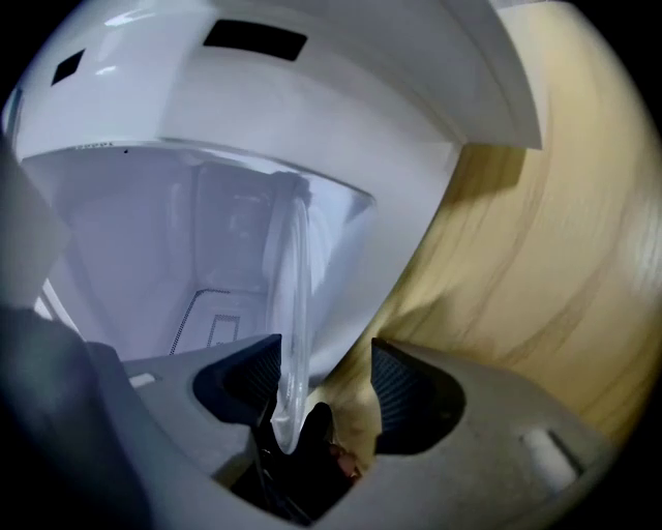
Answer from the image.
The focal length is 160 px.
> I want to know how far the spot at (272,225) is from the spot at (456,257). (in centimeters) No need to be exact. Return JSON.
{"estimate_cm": 30}
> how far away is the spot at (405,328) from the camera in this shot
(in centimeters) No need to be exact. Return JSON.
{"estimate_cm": 9}
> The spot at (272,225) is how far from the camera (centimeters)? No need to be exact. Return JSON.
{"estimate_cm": 29}
